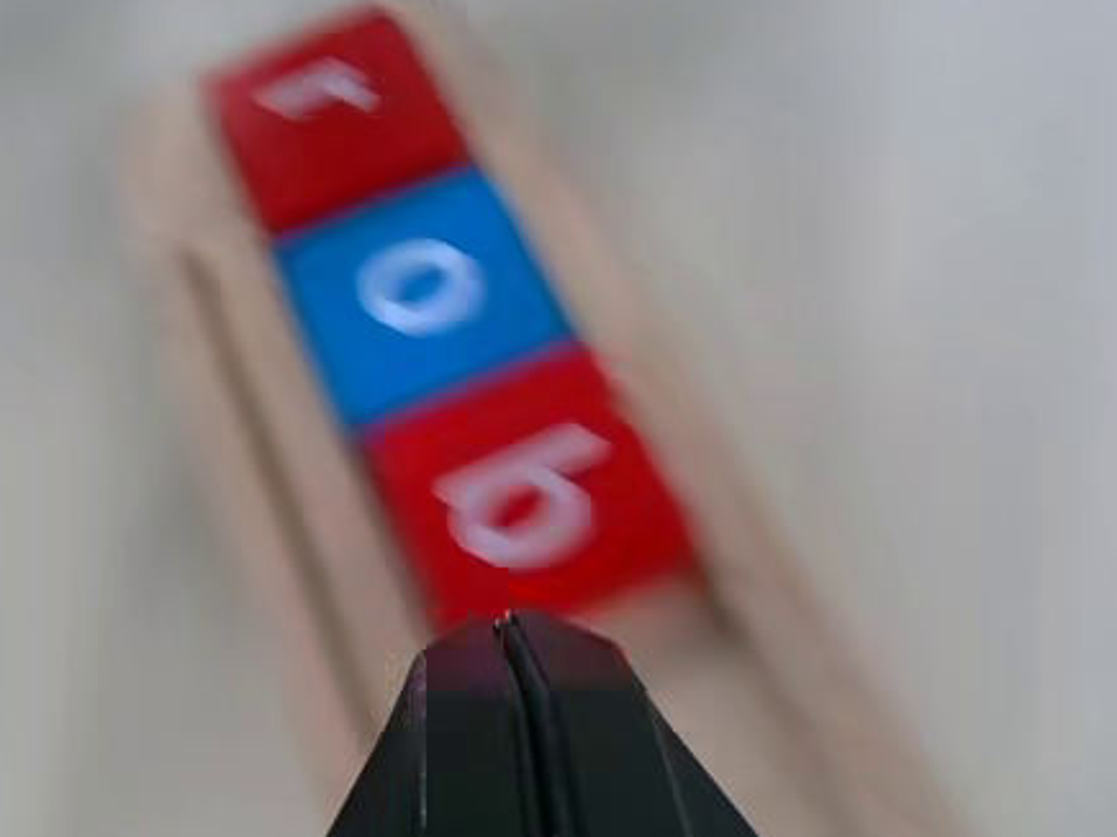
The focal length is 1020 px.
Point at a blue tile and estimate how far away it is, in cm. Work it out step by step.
Pixel: (419, 291)
Opposite edges: (309, 338), (525, 248)
Size in pixels = sqrt((525 - 309)**2 + (338 - 248)**2) = 234 px
True size ~ 3.1 cm
Depth = focal length * true size / size in pixels = 1020 * 3.1 / 234 = 13.5 cm
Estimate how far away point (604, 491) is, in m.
0.121
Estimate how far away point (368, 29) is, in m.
0.153
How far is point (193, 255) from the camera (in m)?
0.145
